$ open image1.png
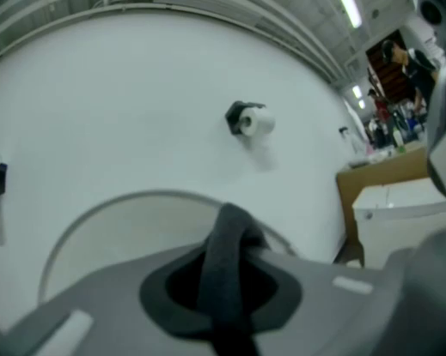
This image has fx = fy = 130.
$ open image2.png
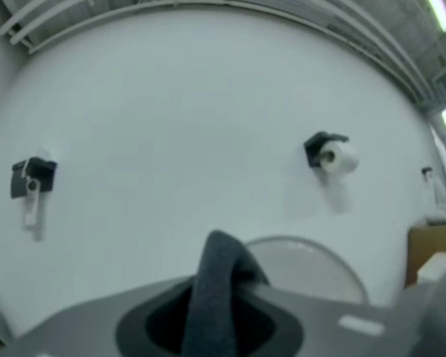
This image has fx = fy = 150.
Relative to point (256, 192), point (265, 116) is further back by ten centimetres.
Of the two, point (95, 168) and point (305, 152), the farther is point (305, 152).
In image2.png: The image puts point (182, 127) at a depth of forty-eight centimetres.
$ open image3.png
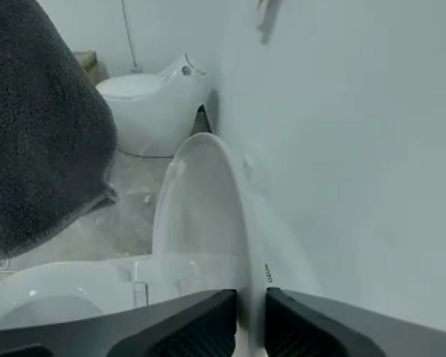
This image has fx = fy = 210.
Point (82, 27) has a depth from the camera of one hundred twenty-four centimetres.
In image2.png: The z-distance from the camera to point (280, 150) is fifty-two centimetres.
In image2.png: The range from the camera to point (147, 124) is forty-six centimetres.
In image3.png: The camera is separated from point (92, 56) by one hundred twenty-nine centimetres.
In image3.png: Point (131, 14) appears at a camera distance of one hundred twenty-six centimetres.
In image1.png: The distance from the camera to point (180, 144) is forty centimetres.
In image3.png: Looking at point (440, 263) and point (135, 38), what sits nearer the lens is point (440, 263).
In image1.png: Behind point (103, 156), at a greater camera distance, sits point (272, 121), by fifteen centimetres.
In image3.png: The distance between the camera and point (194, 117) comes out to one hundred twenty-four centimetres.
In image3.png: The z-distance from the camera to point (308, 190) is forty-seven centimetres.
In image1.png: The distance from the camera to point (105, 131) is thirty centimetres.
